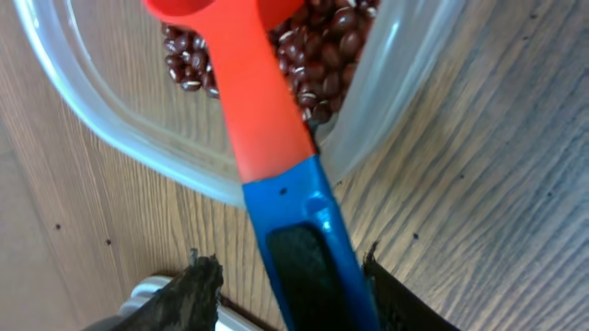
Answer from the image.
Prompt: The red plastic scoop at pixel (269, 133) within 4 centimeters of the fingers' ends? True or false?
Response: False.

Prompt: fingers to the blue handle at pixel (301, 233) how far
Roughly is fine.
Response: The blue handle at pixel (301, 233) is 0.04 meters away.

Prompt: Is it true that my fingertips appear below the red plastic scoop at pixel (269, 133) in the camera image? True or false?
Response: True.

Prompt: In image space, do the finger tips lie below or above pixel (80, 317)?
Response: The finger tips appear above pixel (80, 317) in the picture.

